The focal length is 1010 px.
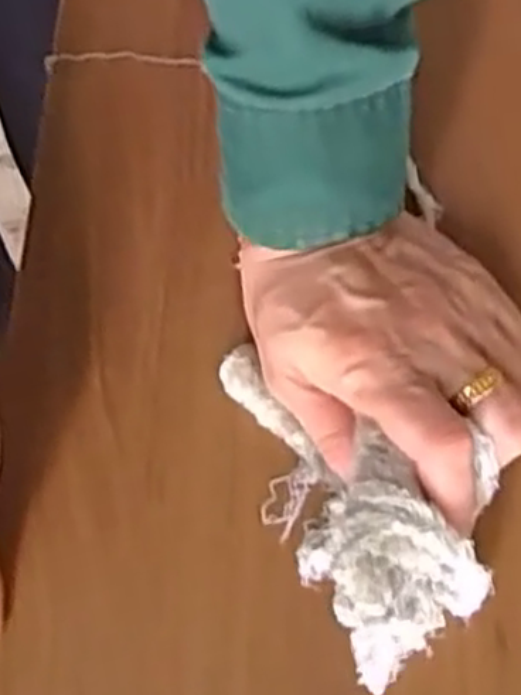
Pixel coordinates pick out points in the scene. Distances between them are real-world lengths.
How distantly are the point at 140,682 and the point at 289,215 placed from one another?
161mm

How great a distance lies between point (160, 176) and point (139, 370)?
81mm

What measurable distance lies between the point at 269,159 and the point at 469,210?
0.363ft

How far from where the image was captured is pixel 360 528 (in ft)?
0.978

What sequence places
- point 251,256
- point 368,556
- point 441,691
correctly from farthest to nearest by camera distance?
point 251,256, point 441,691, point 368,556

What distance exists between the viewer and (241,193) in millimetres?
336

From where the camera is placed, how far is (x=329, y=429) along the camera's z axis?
1.105ft

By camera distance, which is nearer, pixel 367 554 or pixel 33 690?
pixel 367 554

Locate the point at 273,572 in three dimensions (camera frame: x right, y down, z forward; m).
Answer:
(0.005, 0.077, 0.342)

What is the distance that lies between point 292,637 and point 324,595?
0.018 meters

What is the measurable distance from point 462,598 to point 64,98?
0.832ft

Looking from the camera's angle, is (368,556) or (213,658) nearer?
(368,556)

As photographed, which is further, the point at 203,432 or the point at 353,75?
the point at 203,432

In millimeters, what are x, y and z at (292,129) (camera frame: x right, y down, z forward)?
(10, -66, 314)

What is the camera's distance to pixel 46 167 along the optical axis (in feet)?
1.357

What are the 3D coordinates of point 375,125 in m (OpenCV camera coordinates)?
(0.037, -0.069, 0.322)

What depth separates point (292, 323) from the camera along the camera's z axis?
0.331m

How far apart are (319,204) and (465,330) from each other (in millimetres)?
62

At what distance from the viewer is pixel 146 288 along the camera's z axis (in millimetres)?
388

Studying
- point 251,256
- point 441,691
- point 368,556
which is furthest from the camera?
point 251,256

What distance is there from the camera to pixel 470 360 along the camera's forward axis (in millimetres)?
323

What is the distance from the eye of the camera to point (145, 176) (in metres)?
0.407

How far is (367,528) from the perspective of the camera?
29.7 cm
